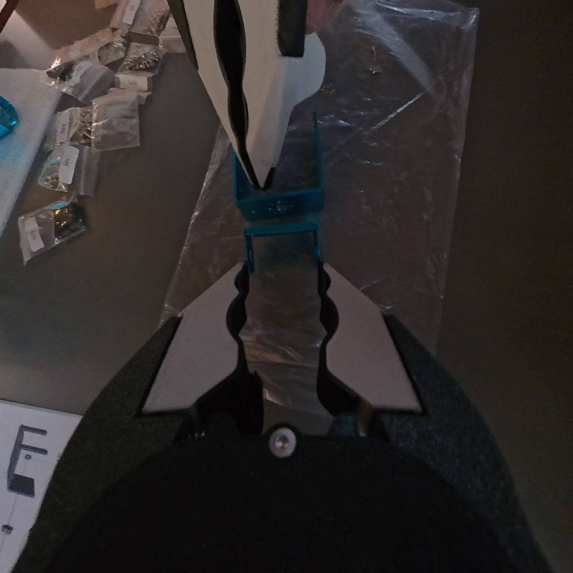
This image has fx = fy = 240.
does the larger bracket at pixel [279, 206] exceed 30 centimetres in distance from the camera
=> nope
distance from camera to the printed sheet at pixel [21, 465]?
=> 16.3 centimetres
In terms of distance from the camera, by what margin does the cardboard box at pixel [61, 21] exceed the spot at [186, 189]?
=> 6.3 centimetres
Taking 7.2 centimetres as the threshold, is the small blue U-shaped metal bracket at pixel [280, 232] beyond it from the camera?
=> yep
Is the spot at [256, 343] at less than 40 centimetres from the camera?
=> yep
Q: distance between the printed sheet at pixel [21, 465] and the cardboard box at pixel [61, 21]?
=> 40.8 centimetres
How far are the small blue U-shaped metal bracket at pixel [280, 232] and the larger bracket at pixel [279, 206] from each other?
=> 2.3 centimetres
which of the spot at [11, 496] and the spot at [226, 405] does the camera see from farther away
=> the spot at [11, 496]
